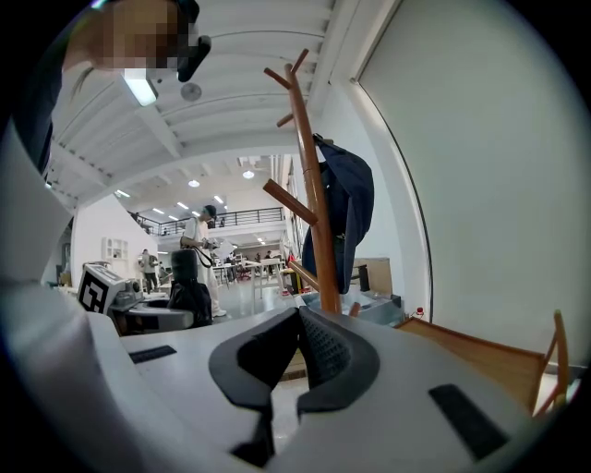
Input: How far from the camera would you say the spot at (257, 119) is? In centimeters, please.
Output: About 165.8 centimeters.
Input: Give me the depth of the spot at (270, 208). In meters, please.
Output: About 3.698 meters.
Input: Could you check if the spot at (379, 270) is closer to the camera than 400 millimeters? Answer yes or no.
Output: No.
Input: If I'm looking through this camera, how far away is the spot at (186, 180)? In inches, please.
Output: About 120.6 inches.
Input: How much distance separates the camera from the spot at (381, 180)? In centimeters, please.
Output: About 71.4 centimeters.
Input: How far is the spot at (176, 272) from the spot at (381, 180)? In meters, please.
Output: About 0.948 meters.
